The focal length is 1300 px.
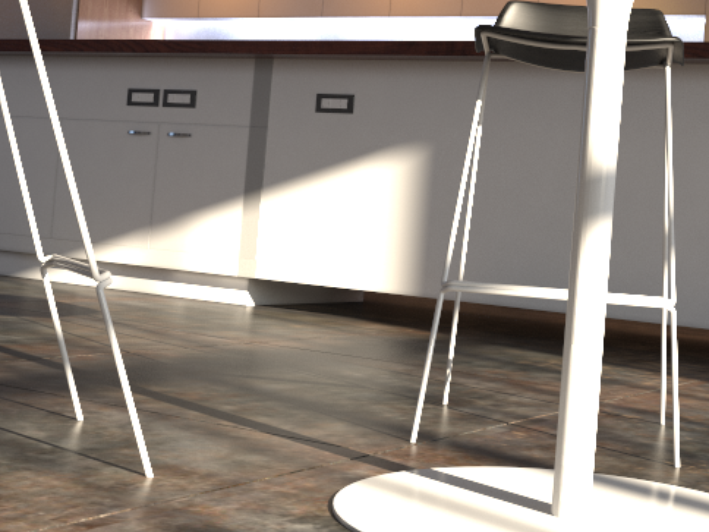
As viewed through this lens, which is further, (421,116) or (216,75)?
(216,75)

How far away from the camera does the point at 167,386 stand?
2685 mm

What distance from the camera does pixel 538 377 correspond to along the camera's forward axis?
325cm

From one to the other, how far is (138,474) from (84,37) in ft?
22.4

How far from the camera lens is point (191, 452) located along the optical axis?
201 cm

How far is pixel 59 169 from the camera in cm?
533

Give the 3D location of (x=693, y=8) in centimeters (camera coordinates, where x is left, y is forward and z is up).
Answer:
(-177, 658, 134)

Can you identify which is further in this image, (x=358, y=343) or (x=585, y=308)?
(x=358, y=343)

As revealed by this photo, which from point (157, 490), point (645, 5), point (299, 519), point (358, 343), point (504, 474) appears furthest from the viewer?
point (645, 5)

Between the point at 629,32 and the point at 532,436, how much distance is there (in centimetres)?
81

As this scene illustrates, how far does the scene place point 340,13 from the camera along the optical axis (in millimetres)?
7806

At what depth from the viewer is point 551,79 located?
13.6ft

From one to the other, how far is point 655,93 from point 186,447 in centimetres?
238

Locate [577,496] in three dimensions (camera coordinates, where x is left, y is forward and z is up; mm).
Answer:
(-290, 1678, -297)

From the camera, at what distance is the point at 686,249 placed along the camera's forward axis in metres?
3.88

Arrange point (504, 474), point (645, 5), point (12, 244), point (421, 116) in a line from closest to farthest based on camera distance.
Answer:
point (504, 474), point (421, 116), point (12, 244), point (645, 5)

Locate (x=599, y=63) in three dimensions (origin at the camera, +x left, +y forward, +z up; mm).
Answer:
(-319, 1657, 263)

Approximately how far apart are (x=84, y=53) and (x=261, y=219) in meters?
1.04

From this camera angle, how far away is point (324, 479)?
187 centimetres

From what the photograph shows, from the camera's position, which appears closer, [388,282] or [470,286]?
[470,286]

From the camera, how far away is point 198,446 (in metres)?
2.06

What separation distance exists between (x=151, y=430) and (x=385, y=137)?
2.45m

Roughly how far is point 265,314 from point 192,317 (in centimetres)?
37
